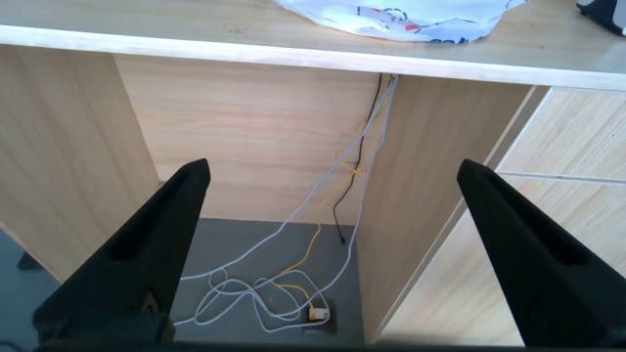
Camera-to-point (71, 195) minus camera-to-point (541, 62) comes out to 400 mm.
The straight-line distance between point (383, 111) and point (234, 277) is 762 mm.
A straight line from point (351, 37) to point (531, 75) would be 179 mm long.
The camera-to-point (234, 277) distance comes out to 1170 mm.
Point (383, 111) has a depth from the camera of 925 mm.
